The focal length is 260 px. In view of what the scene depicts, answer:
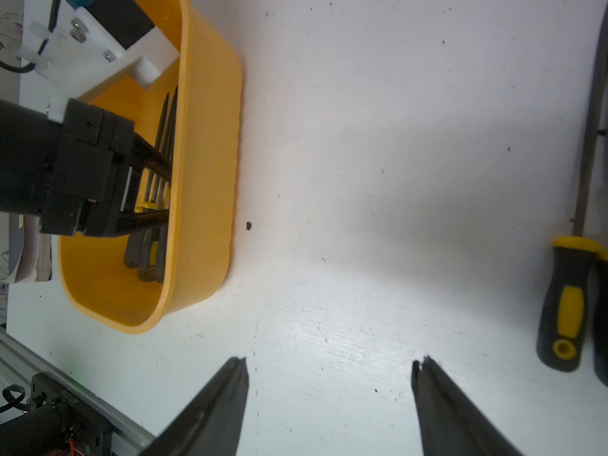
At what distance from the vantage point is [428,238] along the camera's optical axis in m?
0.154

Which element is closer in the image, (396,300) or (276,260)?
(396,300)

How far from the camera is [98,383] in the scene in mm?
339

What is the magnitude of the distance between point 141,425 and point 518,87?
0.434m

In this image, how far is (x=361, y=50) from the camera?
0.581ft

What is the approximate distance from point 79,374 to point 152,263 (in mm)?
234

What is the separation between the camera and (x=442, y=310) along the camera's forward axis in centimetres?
15.0

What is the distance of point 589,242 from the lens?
110 mm

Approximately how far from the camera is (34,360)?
1.392 ft

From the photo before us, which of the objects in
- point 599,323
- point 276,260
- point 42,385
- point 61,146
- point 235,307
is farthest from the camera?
point 42,385

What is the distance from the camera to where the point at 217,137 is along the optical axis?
0.200 m

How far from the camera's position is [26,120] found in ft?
0.491

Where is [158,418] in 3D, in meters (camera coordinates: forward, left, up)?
(0.281, 0.150, -0.186)

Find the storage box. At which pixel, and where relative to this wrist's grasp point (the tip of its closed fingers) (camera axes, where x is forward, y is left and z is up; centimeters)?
[208,158], offset (9.8, 7.7, 9.8)

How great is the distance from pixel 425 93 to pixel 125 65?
202 mm

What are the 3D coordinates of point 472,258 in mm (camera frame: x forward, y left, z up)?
(143, -99, -16)

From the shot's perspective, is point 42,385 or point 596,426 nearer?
point 596,426

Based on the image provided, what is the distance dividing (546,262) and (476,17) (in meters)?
0.137
